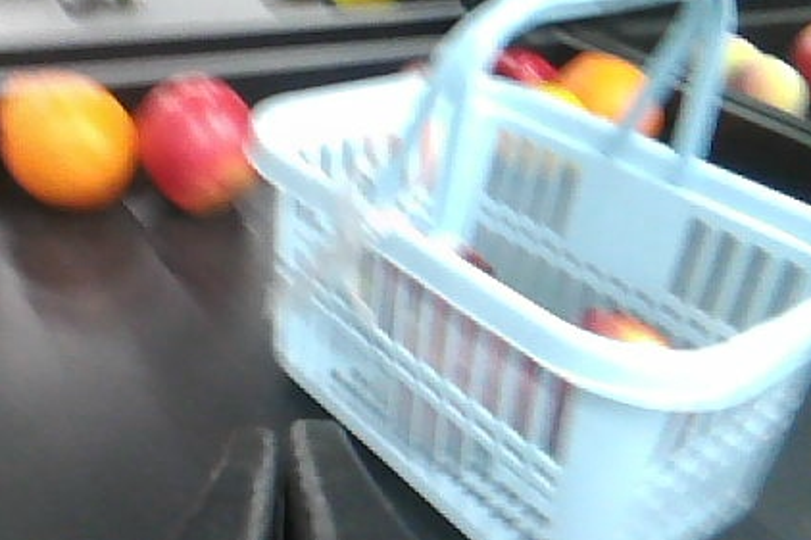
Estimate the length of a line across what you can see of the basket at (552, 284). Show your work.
Actual span ≈ 24.2 cm
Opposite edges: (335, 414), (736, 175)
Span in pixels = sqrt((736 - 335)^2 + (414 - 175)^2) = 467 px
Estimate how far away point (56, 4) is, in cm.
116.7
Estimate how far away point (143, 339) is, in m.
0.59
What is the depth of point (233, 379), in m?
0.56
